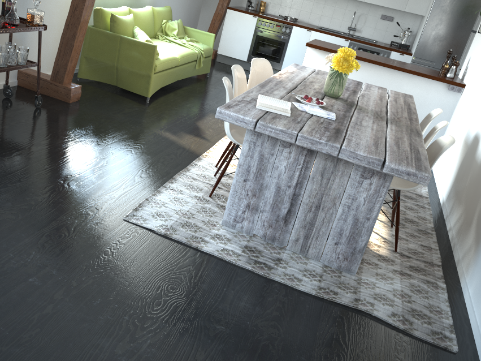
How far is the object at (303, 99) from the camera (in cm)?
333.9
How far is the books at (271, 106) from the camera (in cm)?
301.1
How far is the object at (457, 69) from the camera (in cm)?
540.6
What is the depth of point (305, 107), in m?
3.160
